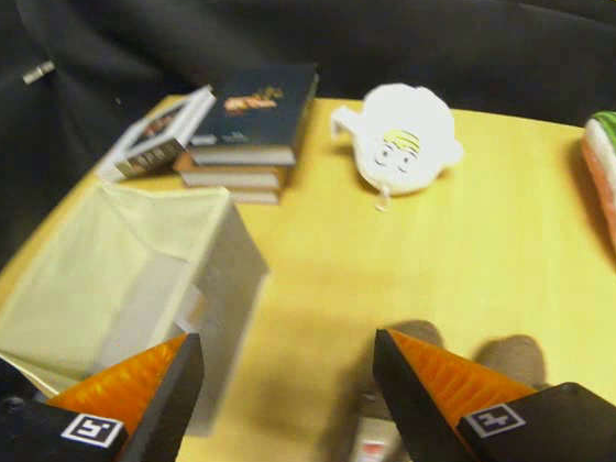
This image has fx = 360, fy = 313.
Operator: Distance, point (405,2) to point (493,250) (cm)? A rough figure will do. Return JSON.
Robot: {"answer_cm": 57}
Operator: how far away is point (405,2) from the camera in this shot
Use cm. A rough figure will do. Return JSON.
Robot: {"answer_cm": 57}
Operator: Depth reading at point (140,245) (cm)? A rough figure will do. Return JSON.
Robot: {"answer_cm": 46}
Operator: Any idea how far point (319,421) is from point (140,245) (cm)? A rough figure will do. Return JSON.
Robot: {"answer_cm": 34}
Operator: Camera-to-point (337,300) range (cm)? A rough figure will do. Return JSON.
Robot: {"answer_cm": 42}
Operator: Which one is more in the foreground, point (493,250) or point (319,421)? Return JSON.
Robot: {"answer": "point (319,421)"}
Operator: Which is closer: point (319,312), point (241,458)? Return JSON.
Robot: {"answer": "point (241,458)"}
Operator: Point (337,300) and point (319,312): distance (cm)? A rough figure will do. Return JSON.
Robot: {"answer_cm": 3}
